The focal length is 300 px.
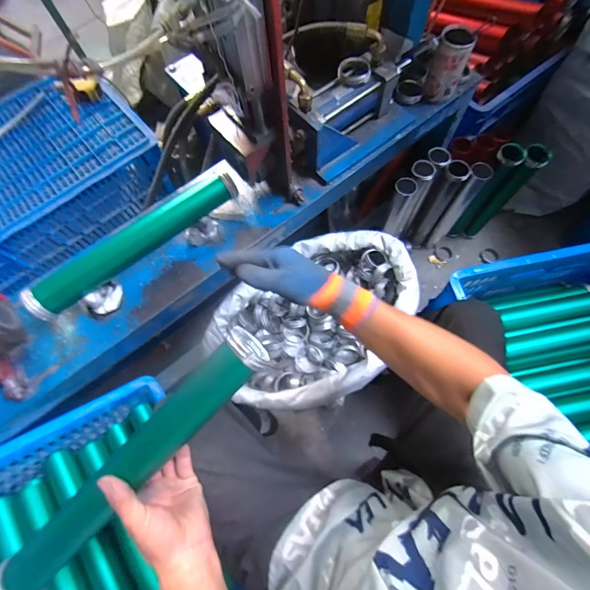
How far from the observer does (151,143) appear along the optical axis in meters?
0.789

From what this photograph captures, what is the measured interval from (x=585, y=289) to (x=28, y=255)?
1372 mm

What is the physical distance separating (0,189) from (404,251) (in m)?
0.983

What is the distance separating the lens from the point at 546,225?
0.976 metres

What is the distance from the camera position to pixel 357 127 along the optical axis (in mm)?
612

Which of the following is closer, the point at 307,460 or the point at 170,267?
the point at 170,267

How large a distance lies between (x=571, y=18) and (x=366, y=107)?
0.690 metres

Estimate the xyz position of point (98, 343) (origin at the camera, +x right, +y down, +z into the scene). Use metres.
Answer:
(-0.318, 0.078, 0.488)

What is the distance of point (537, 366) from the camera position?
2.509 feet

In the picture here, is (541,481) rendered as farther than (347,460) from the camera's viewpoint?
No

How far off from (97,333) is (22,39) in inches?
74.26

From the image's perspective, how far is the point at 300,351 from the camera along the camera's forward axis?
66.6 centimetres

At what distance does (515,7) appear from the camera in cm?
69.9

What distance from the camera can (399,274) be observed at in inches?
23.91

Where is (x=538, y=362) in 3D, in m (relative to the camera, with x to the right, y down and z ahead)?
(0.615, 0.169, 0.762)

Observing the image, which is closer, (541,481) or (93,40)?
(541,481)

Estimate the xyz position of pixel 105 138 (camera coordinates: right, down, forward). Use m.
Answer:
(-0.502, -0.415, 0.801)

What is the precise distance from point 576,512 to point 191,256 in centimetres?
54.9

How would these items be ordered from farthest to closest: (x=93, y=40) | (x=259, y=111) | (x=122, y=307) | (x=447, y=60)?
(x=93, y=40) > (x=447, y=60) > (x=122, y=307) > (x=259, y=111)

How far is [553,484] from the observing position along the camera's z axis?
0.780 feet

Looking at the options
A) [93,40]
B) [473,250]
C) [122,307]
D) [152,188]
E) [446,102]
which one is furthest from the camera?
[93,40]

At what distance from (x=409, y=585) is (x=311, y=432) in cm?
63.6

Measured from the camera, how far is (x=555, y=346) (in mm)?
730
